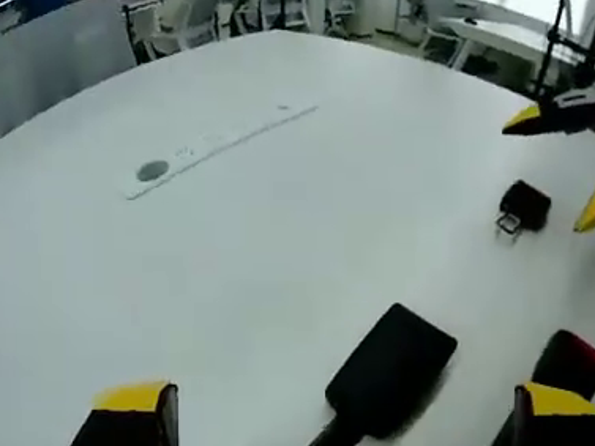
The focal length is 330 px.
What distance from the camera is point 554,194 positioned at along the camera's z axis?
1.081 ft

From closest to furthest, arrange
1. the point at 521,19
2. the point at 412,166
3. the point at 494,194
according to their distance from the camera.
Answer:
the point at 494,194 < the point at 412,166 < the point at 521,19

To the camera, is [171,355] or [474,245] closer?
[171,355]

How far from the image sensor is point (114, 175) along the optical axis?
15.22 inches

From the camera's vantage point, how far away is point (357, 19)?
3.528 meters

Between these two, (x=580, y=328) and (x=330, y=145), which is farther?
(x=330, y=145)

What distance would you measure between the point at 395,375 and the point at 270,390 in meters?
0.080

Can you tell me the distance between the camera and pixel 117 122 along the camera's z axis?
513 mm

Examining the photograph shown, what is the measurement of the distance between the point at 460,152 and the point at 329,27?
3.416 meters

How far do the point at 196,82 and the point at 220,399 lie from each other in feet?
2.012

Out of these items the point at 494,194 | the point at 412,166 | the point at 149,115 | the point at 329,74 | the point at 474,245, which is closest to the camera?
the point at 474,245

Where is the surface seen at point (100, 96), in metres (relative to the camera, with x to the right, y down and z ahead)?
(-0.472, -0.291, 0.646)

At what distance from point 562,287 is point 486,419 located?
0.156m

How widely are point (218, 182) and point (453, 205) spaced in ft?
0.833

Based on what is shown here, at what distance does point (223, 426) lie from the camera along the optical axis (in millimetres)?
179

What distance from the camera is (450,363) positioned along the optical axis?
7.84 inches

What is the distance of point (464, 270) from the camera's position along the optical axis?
0.258 meters

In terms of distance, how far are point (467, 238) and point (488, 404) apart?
16.0 centimetres

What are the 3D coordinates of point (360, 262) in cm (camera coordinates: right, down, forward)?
(5.2, 3.3, 27.2)

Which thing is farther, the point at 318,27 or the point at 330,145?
the point at 318,27

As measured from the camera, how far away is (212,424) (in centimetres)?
17.9

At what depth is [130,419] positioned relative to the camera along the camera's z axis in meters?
0.073

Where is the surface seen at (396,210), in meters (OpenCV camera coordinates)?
(0.097, -0.012, 0.317)
